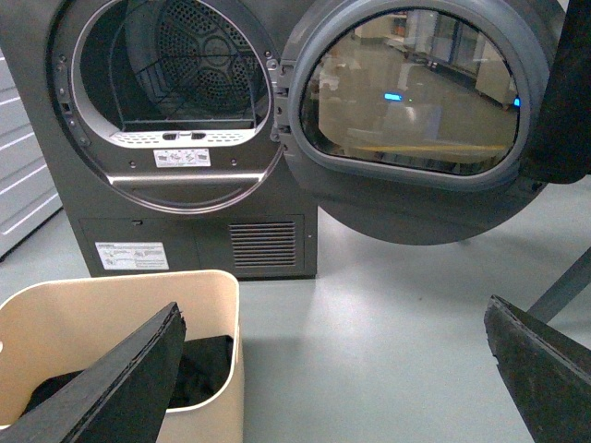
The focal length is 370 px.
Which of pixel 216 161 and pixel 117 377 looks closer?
pixel 117 377

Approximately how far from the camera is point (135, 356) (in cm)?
7.7

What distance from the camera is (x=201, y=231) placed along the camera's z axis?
0.885m

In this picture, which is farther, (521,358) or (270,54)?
(270,54)

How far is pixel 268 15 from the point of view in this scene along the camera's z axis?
0.665 m

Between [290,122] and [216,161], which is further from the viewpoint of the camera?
[216,161]

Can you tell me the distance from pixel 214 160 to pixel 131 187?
8.01 inches

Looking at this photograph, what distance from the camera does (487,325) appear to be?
0.100 meters

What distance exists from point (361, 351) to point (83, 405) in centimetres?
77.2

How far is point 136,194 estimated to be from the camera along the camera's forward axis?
84.9cm

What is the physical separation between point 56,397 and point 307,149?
642 millimetres

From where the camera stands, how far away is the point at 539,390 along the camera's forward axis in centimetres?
7.9

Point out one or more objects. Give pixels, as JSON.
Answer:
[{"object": "slanted grey leg", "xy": [565, 283]}, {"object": "black T-shirt", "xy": [569, 111]}, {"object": "hamper", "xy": [120, 301]}]

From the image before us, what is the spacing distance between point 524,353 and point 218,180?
31.25 inches

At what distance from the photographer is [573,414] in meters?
0.071

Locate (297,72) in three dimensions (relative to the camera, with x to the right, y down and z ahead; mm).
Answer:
(3, -265, 632)

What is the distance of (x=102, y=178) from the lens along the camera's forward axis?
826 mm

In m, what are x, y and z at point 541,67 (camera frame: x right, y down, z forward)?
(0.346, -0.223, 0.513)
